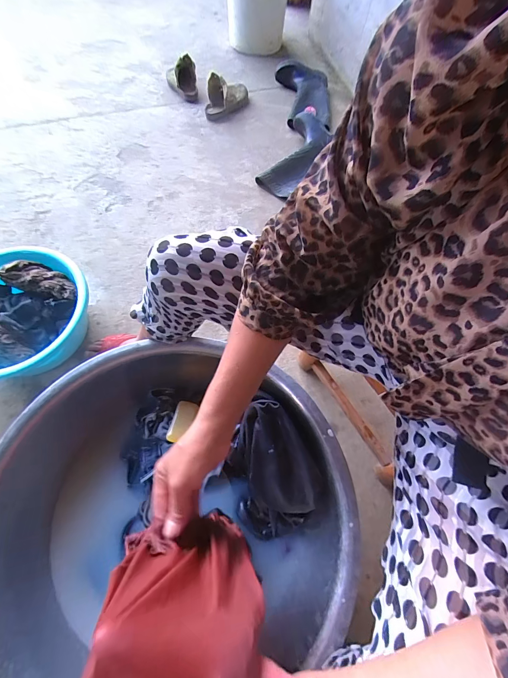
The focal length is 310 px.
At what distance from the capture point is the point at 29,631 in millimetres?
506

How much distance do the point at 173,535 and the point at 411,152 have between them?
15.86 inches

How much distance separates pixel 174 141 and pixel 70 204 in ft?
1.62

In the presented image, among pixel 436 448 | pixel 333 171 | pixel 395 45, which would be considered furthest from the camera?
pixel 436 448

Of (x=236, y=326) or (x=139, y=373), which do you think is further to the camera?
(x=139, y=373)

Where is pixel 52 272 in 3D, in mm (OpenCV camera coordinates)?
(-525, -172, 804)

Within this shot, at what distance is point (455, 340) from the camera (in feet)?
0.71

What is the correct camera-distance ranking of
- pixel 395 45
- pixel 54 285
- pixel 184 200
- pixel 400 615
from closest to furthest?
pixel 395 45, pixel 400 615, pixel 54 285, pixel 184 200

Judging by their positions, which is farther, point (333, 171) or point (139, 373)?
point (139, 373)

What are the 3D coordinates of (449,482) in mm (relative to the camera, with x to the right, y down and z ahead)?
(220, 161, 344)

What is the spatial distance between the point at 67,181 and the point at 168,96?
0.61 metres

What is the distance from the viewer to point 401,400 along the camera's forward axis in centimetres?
27.8

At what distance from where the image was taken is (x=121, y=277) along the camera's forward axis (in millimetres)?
952

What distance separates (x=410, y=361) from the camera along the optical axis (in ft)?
0.92

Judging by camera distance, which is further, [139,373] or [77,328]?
[77,328]

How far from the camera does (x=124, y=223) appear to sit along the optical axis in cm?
104.2

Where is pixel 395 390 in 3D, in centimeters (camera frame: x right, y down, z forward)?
(12.7, 4.7, 27.6)

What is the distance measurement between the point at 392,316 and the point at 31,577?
73.6cm

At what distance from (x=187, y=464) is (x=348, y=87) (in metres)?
1.87

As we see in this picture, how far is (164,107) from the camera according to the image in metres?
1.34

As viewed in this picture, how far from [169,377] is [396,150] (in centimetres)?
63.2

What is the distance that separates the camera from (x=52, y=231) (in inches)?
40.42

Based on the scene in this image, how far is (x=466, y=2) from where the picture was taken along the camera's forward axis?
142mm
